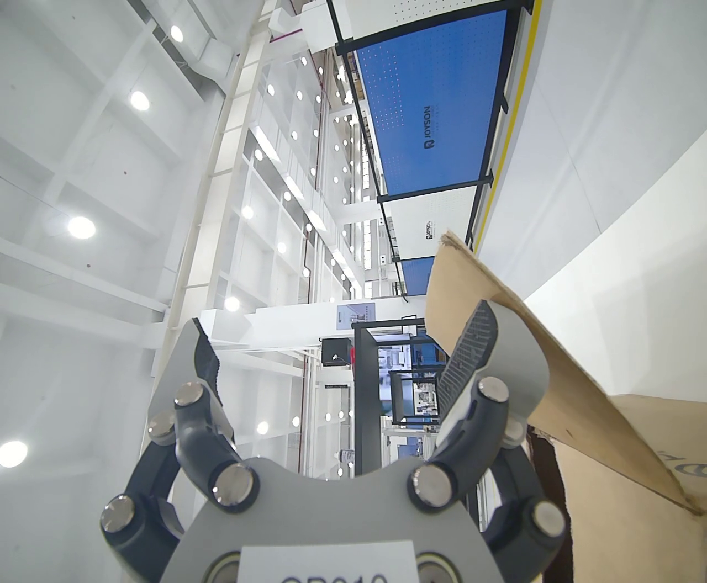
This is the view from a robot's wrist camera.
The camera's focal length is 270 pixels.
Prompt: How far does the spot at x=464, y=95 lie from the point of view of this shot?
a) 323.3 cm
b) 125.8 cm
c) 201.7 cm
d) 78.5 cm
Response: c)

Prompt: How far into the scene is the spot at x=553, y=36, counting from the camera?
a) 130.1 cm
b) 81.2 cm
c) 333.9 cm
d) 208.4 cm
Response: a)

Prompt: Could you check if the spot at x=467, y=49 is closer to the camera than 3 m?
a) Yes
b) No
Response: a)

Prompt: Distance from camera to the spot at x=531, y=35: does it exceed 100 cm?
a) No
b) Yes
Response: b)

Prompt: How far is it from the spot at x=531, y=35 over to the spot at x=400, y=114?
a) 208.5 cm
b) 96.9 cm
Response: b)

